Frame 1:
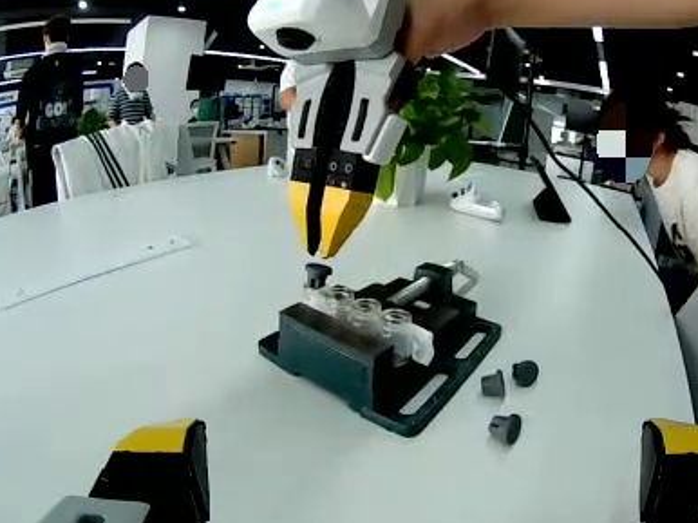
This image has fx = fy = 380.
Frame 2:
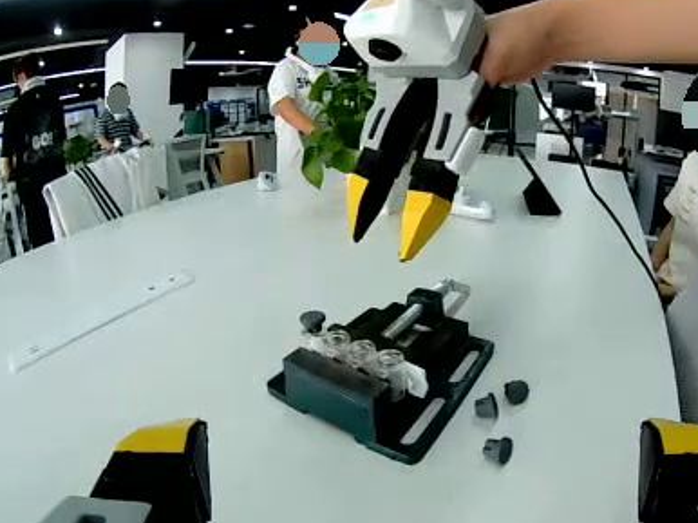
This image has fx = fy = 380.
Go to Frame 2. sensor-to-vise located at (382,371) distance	8.3 inches
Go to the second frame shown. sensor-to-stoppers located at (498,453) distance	7.0 inches
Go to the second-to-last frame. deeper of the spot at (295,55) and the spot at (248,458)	the spot at (295,55)
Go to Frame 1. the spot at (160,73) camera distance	146.7 inches
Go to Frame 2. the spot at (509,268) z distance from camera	16.7 inches
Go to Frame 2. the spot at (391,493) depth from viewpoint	6.8 inches
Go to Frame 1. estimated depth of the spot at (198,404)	7.6 inches
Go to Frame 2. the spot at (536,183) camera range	26.3 inches
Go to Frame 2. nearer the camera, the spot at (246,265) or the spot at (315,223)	the spot at (246,265)
